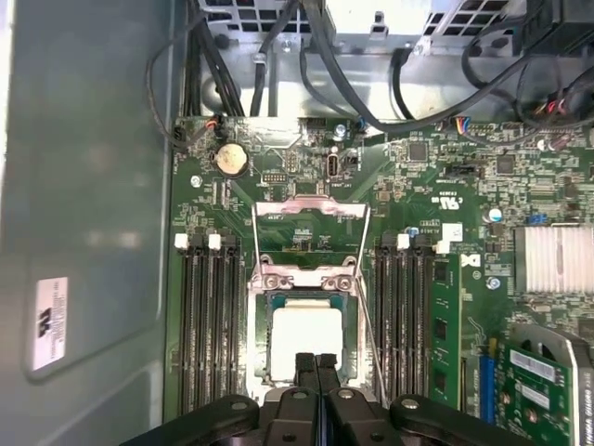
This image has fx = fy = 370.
Less than 200 mm from the camera: is that where the surface at (67, 246) is? yep
If I'm looking through this camera, how far away is the surface at (320, 268)? Roughly is fine. The depth is 232 mm.
Distance from camera to the surface at (492, 124): does it exceed 200 mm? yep
Now find how far the surface at (67, 246) is from the surface at (320, 268). Roughly is fine. About 140 mm, straight-line.
